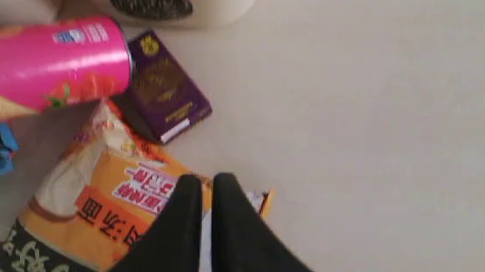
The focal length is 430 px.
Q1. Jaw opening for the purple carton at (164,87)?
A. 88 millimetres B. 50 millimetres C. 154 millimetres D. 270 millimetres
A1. B.

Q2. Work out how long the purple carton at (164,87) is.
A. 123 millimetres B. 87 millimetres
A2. B.

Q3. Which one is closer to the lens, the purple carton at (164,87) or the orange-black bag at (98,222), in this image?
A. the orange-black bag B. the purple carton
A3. A.

